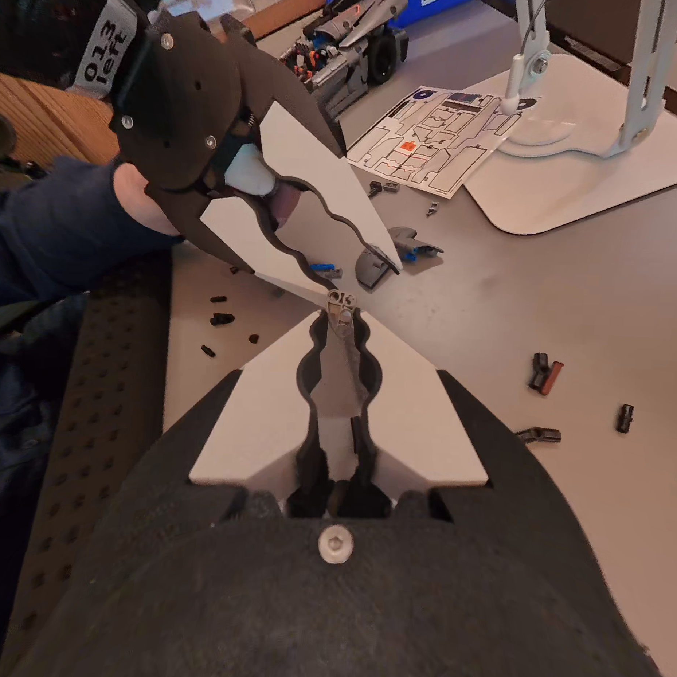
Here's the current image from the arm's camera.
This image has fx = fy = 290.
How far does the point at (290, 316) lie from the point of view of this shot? approx. 27.1 cm
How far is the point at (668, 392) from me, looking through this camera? approx. 17.0 cm
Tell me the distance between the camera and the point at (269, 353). approx. 10.1 cm
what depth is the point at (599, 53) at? approx. 31.5 cm
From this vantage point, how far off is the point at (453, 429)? approx. 7.5 cm
